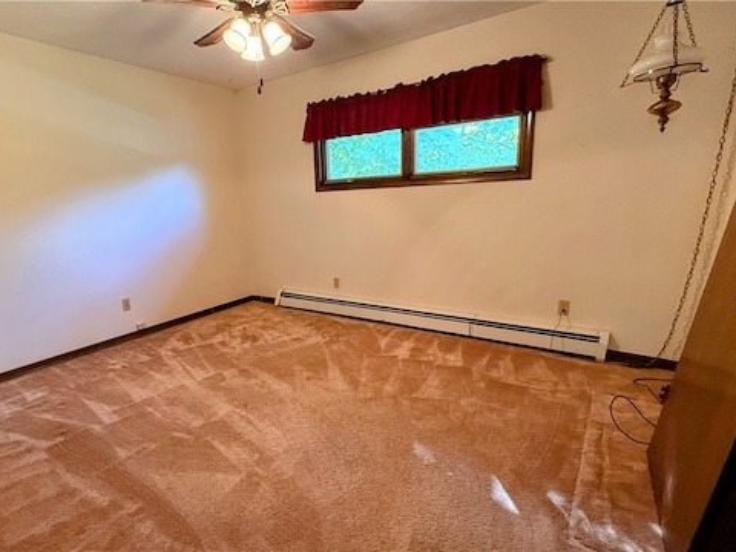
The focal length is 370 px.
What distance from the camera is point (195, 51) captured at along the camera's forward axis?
2.80 meters

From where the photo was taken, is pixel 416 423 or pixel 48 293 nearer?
pixel 416 423

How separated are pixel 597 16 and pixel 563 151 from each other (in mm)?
788

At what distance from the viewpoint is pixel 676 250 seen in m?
2.51

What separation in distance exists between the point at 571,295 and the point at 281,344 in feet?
7.19

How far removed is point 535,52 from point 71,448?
363 cm

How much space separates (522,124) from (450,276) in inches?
48.4

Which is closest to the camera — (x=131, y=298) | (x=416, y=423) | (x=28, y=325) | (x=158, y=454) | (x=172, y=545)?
(x=172, y=545)

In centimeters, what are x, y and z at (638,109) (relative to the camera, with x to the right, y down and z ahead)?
(161, -101, 246)

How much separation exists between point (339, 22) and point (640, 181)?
221 cm

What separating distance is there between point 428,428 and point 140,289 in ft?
9.12

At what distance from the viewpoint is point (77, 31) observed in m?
2.31

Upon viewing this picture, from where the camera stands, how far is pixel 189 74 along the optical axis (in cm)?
329

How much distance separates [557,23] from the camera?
8.39 feet

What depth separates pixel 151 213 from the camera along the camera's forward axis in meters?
3.22

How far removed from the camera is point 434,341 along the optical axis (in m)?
3.08

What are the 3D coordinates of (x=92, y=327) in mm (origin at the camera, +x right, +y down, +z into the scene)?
(-2318, 431, 2861)

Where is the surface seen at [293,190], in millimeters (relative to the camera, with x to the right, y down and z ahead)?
(-804, -891, 3820)

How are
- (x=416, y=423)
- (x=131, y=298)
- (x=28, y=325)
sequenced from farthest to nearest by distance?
(x=131, y=298)
(x=28, y=325)
(x=416, y=423)

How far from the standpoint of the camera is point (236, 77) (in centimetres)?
350

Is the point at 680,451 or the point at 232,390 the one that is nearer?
the point at 680,451

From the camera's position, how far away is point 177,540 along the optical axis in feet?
4.10

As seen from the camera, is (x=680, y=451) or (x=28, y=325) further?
(x=28, y=325)
